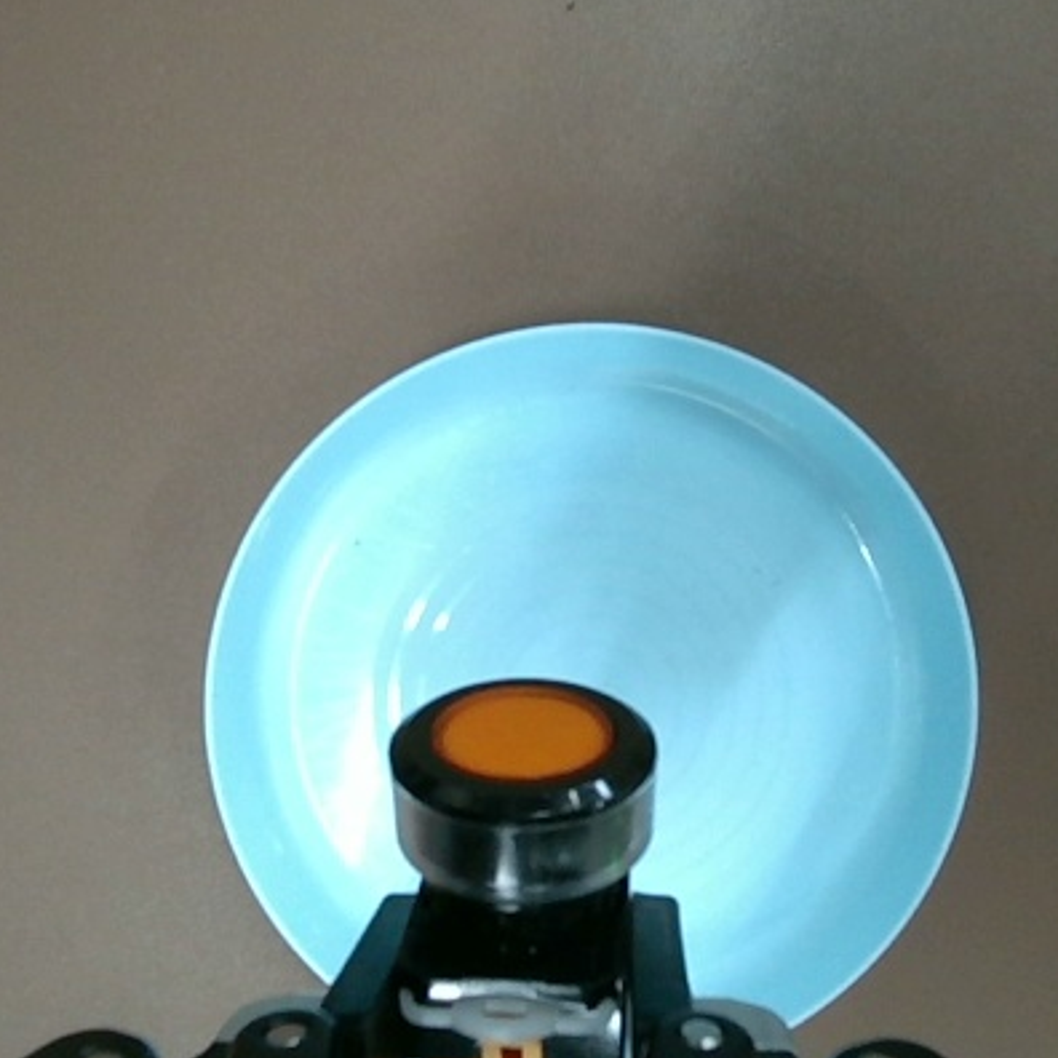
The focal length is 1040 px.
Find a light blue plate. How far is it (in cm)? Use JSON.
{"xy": [618, 508], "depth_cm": 25.8}
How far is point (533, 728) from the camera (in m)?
0.14
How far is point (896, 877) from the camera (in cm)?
25.6
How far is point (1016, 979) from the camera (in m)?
0.28
